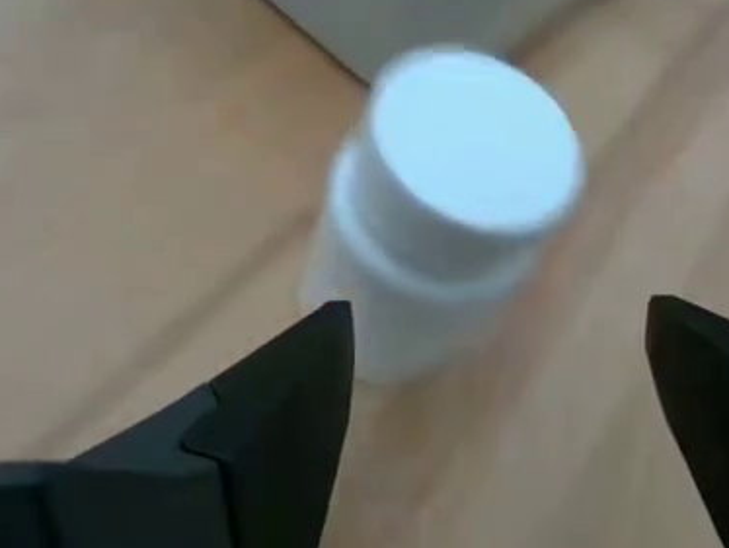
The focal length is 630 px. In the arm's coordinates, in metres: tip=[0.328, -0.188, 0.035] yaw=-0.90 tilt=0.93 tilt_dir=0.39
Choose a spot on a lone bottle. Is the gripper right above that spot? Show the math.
Lone bottle: pixel (453, 201)
Where the gripper would land: (466, 341)
Offset right in the image ~ -0.018 m
Offset up in the image ~ 0.006 m
Image right, in the arm's axes = (cos(yaw), sin(yaw)) = (cos(-0.90), sin(-0.90)) = (0.622, -0.783)
Image up, in the arm's axes = (-sin(yaw), cos(yaw)) = (0.783, 0.622)
Move = offset right * image right + offset up * image up = -0.018 * (0.622, -0.783) + 0.006 * (0.783, 0.622) = (-0.006, 0.018) m
Goal = tip + move = (0.328, -0.188) + (-0.006, 0.018) = (0.322, -0.170) m
Length of the move = sqrt((-0.006)**2 + 0.018**2) = 0.019 m
Lined up (within 0.02 m)? 0.019 < 0.02, so yes
